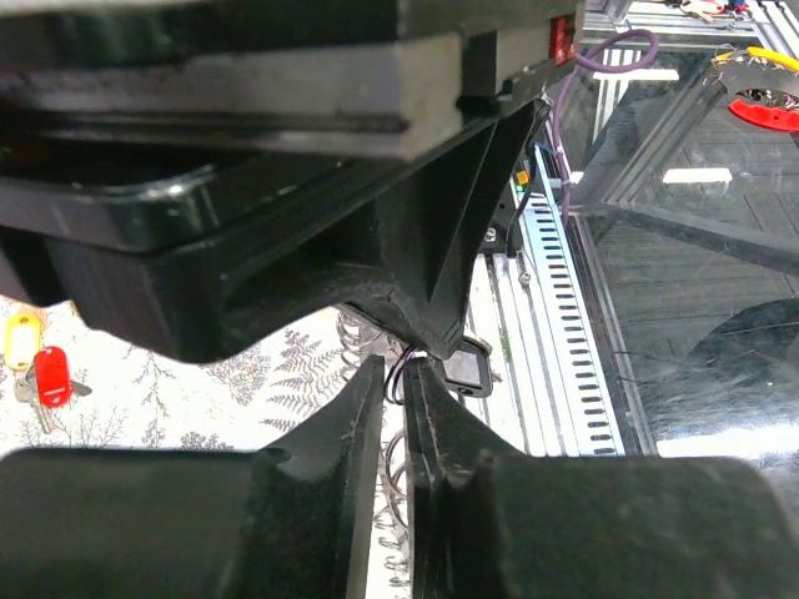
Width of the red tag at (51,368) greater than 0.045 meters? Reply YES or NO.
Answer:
NO.
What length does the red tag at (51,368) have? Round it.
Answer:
Roughly 0.05 meters.
